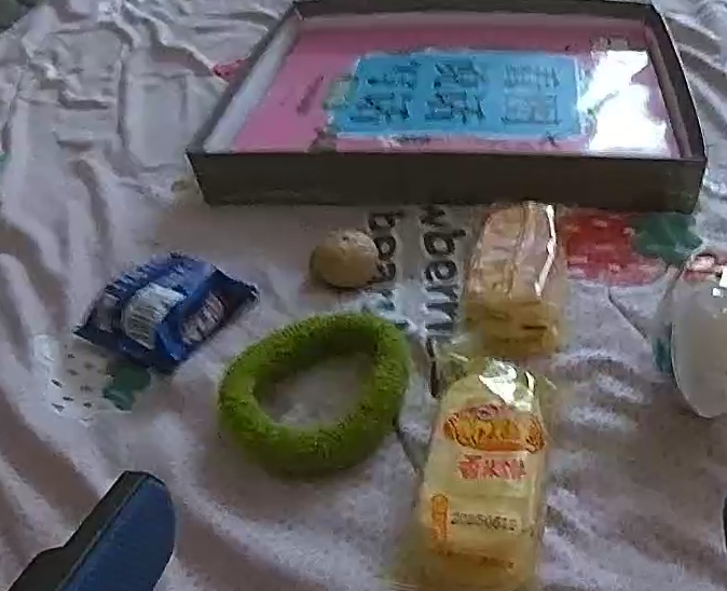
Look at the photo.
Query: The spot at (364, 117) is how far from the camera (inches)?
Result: about 17 inches
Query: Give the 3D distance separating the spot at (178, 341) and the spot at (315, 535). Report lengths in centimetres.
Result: about 12 centimetres
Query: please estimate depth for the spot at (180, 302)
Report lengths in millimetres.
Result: about 301 millimetres
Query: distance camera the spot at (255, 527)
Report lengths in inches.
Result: about 9 inches
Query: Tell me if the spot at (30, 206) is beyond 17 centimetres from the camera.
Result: yes
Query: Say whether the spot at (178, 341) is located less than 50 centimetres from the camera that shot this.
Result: yes
